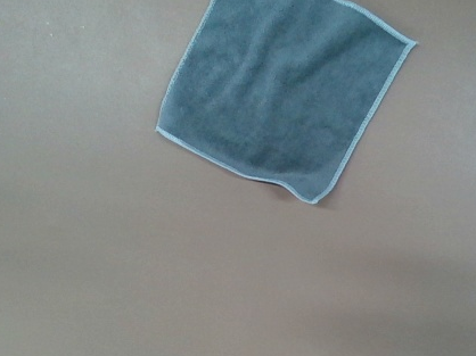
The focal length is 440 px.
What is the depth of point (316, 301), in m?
0.58
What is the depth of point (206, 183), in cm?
54.8
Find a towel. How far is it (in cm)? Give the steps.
Pixel: (286, 71)
Edge pixels: (195, 33), (364, 129)
Span in pixels = √((364 − 195)² + (129 − 33)²) = 194 px
Actual span ≈ 22.8 cm
Depth = focal length × actual span ÷ span in pixels = 440 × 22.8 ÷ 194 = 51.7 cm
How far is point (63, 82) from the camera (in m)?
0.52
